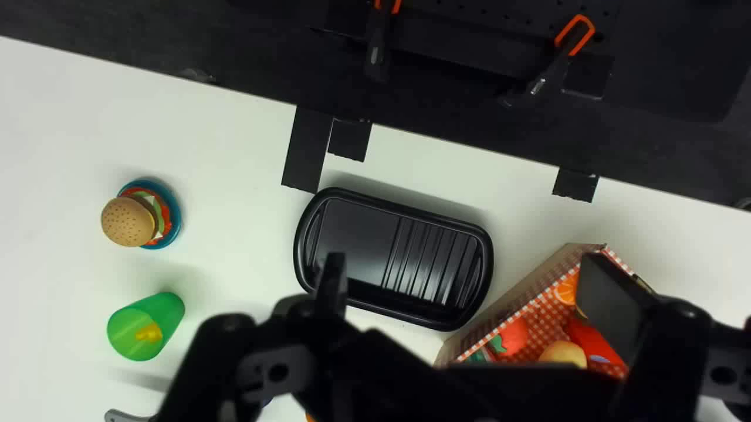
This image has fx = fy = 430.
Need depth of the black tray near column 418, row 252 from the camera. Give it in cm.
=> It's about 58.1 cm away.
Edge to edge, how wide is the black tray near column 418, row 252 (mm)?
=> Looks like 152 mm.
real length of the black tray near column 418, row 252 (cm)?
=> About 25.9 cm, I think.
